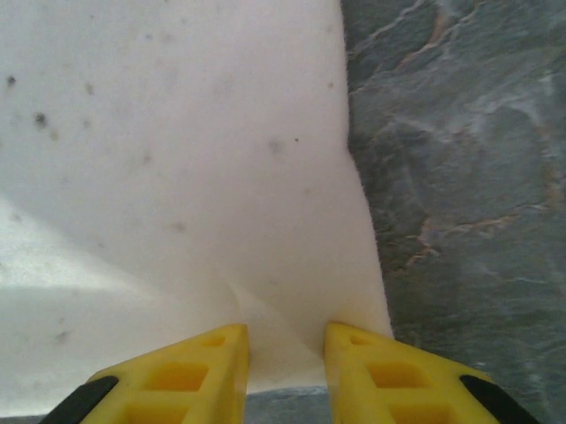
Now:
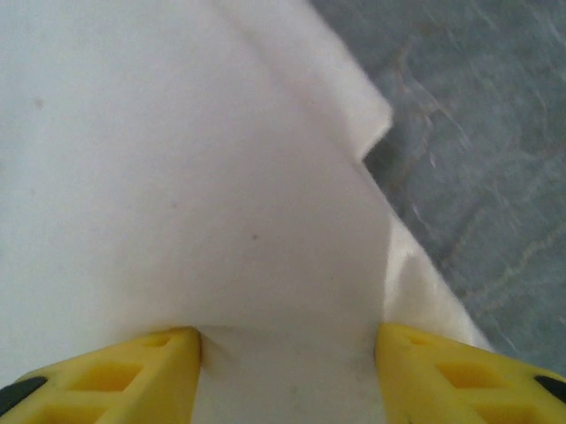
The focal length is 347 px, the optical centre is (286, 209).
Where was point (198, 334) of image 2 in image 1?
moved
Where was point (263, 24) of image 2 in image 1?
out of view
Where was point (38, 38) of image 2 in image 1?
out of view
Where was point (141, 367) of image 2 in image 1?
on the gripper
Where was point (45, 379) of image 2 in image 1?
on the gripper
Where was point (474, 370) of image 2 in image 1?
on the gripper
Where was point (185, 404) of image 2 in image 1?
on the gripper
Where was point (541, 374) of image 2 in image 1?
on the gripper
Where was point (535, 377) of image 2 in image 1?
on the gripper
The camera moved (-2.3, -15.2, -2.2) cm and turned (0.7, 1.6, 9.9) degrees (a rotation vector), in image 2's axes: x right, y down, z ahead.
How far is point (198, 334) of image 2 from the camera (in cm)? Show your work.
Match in image 1: it moved, so can't triangulate
Depth ~ 9.3 cm
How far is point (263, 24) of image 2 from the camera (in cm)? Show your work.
Match in image 1: out of view, so can't triangulate
Depth ~ 9.0 cm
